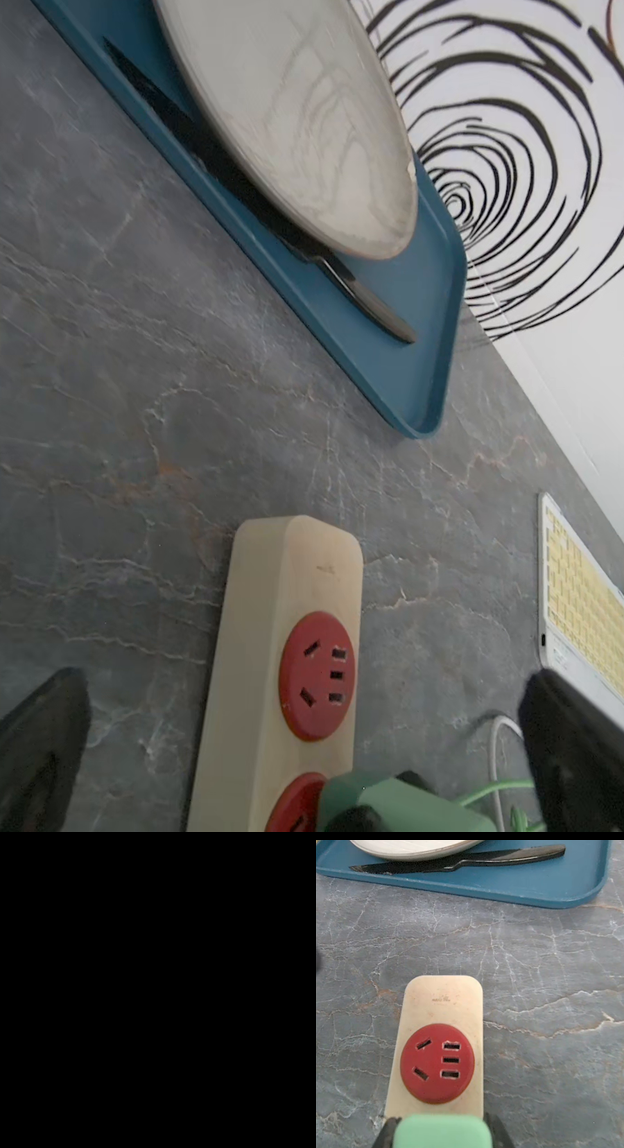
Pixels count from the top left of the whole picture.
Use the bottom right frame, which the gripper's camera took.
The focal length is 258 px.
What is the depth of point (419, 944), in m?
0.214
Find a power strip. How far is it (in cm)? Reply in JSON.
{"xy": [441, 1000], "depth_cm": 14.5}
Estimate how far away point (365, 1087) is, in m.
0.160
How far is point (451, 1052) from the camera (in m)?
0.125
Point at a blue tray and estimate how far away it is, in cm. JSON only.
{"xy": [571, 853], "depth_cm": 23.5}
